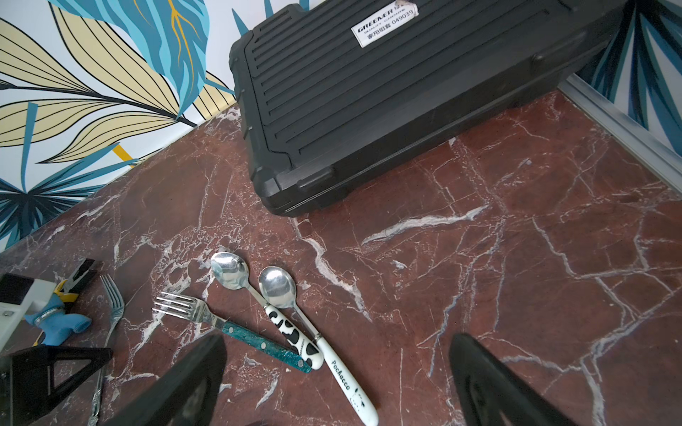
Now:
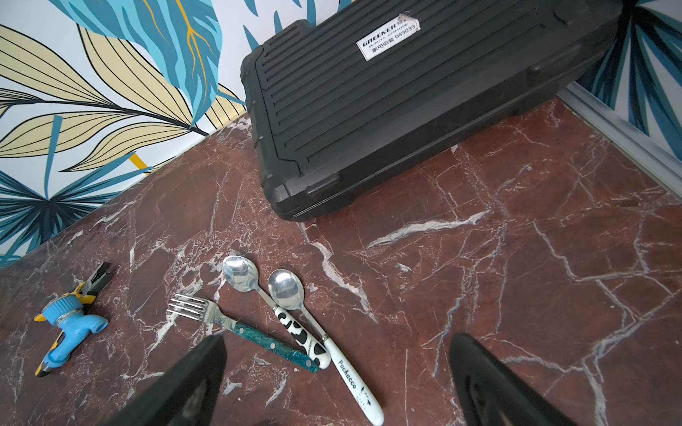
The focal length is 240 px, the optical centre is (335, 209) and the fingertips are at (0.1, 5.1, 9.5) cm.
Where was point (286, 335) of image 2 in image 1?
[277, 335]
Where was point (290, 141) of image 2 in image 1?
[281, 132]
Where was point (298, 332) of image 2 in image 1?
[290, 332]
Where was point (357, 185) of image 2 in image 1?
[351, 178]
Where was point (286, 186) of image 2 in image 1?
[277, 179]
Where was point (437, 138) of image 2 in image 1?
[434, 130]
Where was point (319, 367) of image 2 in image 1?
[311, 368]
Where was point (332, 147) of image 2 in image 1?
[325, 139]
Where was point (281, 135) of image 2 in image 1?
[271, 126]
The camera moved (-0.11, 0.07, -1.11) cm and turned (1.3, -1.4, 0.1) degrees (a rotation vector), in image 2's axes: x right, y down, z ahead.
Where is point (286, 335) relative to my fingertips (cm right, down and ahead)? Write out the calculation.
Same point in image 1: (277, 335)
Lens distortion: small
Without the rotation = (277, 335) rotated by (-1.3, 1.4, -0.1) degrees = (283, 341)
Parallax in y = 341 - 335 = 6 px, too small to triangulate
Depth by eye: about 27.3 cm
Right of the camera: about -5.6 cm
Down from the camera: about 13.5 cm
Offset = (right, down, depth) - fingertips = (-5.6, 13.5, 27.3) - (0.1, 5.1, 9.5) = (-5.7, 8.4, 17.8) cm
Is that point where the fingertips would close? no
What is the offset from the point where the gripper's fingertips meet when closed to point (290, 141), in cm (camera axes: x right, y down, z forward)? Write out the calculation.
Same point in image 1: (281, 132)
Lens distortion: small
Without the rotation = (281, 132) rotated by (-1.3, 1.4, -0.1) degrees = (287, 138)
Parallax in x = 287 - 290 = -3 px, too small to triangulate
Depth by eye: about 27.3 cm
Right of the camera: about -5.1 cm
Down from the camera: about -7.2 cm
Offset = (right, down, depth) - fingertips = (-5.1, -7.2, 27.3) - (0.1, 5.1, 9.5) = (-5.2, -12.3, 17.8) cm
Is that point where the fingertips would close? no
